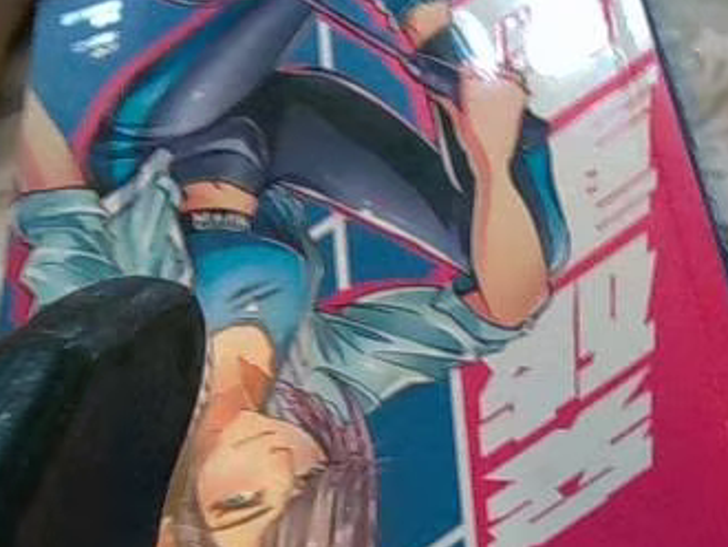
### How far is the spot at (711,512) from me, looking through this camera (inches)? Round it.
The spot at (711,512) sits about 5 in away.

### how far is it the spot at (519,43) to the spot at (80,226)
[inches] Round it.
It comes to 4 in.

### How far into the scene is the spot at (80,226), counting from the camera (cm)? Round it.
Estimated at 21 cm.

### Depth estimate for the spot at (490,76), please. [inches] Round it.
Looks like 7 in.

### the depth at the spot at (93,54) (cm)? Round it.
About 23 cm.

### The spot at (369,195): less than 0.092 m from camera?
no

